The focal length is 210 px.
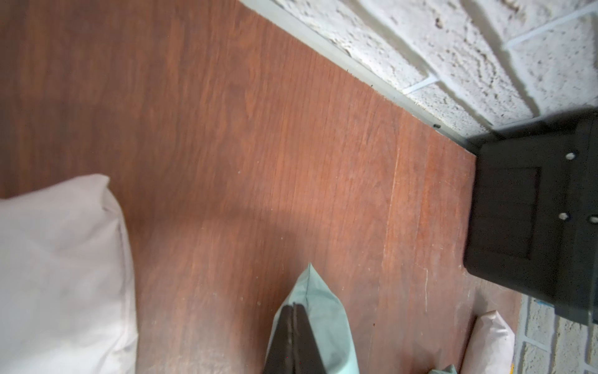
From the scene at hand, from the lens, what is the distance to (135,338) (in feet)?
0.33

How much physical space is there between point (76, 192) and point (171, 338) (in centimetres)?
8.6

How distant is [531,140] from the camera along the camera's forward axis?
25.9 cm

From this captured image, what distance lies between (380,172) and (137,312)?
0.20 meters

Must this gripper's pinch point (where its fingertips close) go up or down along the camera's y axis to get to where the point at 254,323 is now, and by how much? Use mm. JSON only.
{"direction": "down", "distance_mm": 31}

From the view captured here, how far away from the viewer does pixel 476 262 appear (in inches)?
11.54

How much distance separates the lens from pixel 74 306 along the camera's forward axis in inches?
3.17

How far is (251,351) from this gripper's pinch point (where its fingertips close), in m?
0.07

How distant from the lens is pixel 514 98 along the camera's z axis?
0.729ft

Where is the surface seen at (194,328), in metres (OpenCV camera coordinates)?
(-0.058, 0.073, 0.121)

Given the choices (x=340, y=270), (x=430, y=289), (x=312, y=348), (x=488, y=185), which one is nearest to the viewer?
(x=312, y=348)

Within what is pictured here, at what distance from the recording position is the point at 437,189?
0.26 metres

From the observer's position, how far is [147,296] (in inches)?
4.25

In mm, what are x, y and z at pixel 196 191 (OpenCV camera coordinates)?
(-55, 0, 117)

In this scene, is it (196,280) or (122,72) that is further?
(196,280)

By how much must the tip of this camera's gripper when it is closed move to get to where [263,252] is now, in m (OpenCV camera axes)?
(-0.021, -0.013, 0.045)

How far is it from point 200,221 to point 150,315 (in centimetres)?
5.0

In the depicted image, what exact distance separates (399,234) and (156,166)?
8.75 inches

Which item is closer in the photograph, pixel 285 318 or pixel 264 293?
pixel 285 318

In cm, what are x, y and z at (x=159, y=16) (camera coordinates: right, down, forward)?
(-6.7, -8.2, 10.5)

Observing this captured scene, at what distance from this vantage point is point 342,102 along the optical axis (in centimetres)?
17.0

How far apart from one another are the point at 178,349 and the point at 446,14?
0.856 ft

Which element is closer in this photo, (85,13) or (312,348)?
(312,348)

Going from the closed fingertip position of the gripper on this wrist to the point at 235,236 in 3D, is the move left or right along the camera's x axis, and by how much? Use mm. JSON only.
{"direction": "left", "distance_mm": 37}

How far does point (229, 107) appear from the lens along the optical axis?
125 millimetres

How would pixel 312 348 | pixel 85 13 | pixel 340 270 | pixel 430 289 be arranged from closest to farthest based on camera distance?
pixel 312 348 → pixel 85 13 → pixel 340 270 → pixel 430 289

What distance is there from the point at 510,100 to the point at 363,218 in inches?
8.20
